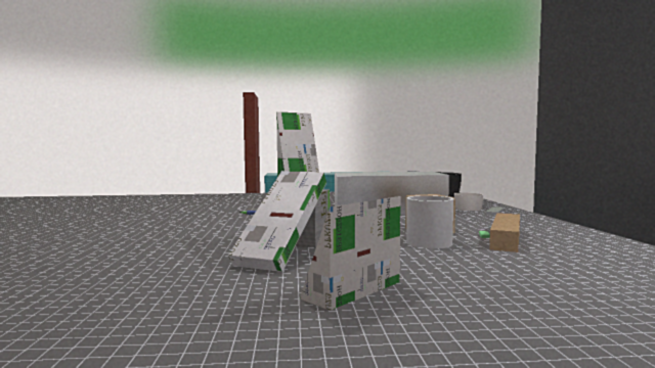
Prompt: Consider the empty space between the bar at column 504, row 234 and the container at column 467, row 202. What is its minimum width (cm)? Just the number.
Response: 17.8

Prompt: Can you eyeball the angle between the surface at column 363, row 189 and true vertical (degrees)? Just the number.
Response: 0

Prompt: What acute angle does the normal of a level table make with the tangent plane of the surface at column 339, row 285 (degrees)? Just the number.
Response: 0

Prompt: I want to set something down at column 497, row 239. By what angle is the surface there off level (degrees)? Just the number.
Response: 90

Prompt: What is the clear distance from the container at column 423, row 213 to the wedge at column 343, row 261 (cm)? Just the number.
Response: 12.9

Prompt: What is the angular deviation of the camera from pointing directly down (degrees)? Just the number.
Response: 85

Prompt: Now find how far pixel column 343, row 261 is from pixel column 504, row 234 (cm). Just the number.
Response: 25.9

